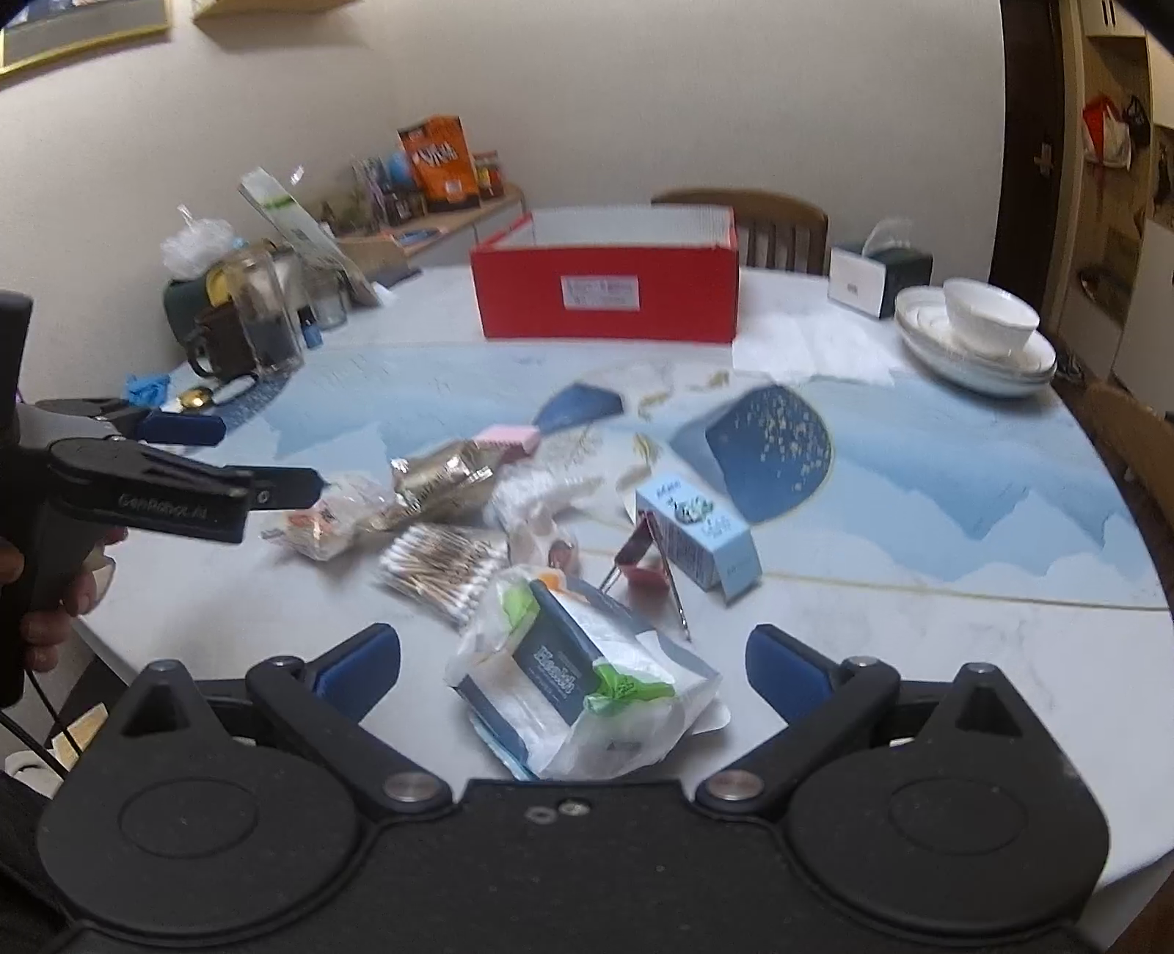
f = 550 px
Prompt: For a two-finger grasp, how wide is the light blue carton at (x=698, y=533)? In cm, please. Format: JSON
Response: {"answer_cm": 4.7}

Prompt: between the light blue carton at (x=698, y=533) and the tissue box at (x=877, y=276) which is further from camera
Format: JSON
Response: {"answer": "tissue box"}

Prompt: What does the light blue carton at (x=698, y=533) measure lengthwise? In cm, please. Format: JSON
Response: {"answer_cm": 9.3}

Prompt: How far is the tissue box at (x=877, y=276) away from the light blue carton at (x=698, y=533)? In cm, please. Format: JSON
Response: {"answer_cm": 48.5}

